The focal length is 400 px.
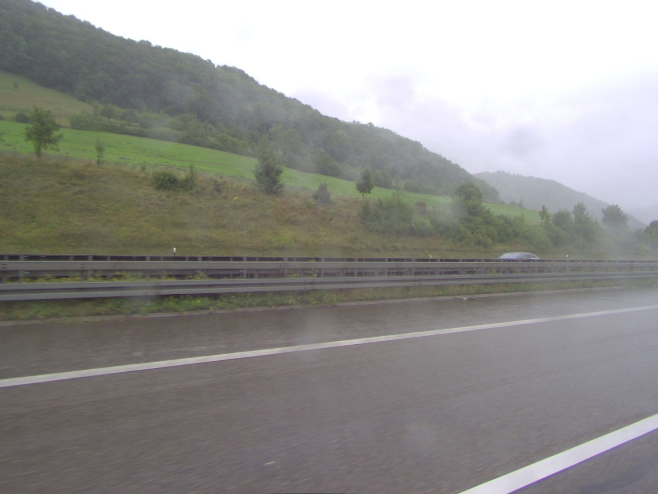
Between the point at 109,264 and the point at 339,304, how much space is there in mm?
5951

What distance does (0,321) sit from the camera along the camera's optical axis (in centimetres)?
737

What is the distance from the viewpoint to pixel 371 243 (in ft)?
136

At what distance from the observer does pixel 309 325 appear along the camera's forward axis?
1103 centimetres

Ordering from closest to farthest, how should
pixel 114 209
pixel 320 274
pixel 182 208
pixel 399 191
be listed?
pixel 320 274 < pixel 114 209 < pixel 182 208 < pixel 399 191

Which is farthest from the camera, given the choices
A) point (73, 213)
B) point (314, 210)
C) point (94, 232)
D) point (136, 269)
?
point (314, 210)

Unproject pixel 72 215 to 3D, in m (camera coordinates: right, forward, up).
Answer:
(-19.54, 30.16, 2.32)

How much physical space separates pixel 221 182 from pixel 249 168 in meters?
3.50

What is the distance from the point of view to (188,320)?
9.26m

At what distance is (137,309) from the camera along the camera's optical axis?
8630 mm

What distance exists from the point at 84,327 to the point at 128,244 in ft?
76.0

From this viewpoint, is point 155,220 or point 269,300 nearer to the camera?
point 269,300

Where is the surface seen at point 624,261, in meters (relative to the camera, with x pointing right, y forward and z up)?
(15.22, 21.55, -0.72)

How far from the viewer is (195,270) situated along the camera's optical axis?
10.1m

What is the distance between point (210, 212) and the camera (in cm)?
3716

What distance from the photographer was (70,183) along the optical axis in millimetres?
34188

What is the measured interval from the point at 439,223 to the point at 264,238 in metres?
26.3

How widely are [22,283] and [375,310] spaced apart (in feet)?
28.9

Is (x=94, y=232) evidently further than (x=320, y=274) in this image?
Yes

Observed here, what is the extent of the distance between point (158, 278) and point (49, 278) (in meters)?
2.20

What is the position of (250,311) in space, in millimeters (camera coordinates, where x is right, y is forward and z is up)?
(-1968, 10014, -1529)

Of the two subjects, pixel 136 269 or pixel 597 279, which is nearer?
pixel 136 269

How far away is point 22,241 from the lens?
2564 centimetres
